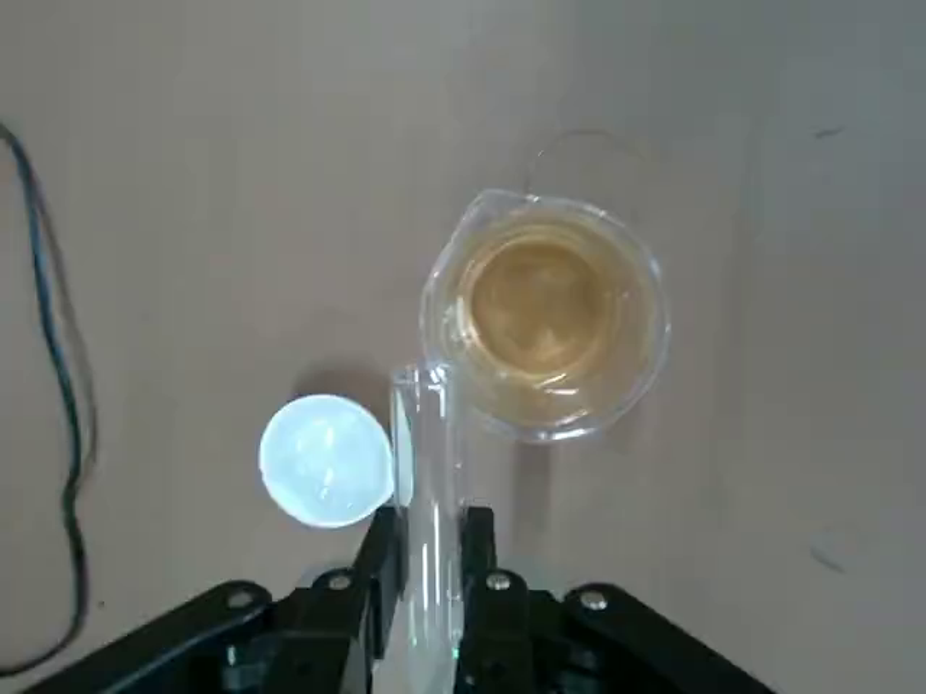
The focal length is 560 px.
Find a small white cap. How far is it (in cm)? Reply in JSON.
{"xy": [326, 454], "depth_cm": 27.4}
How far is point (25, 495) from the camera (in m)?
0.319
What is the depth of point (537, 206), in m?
0.179
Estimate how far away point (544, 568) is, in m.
0.294
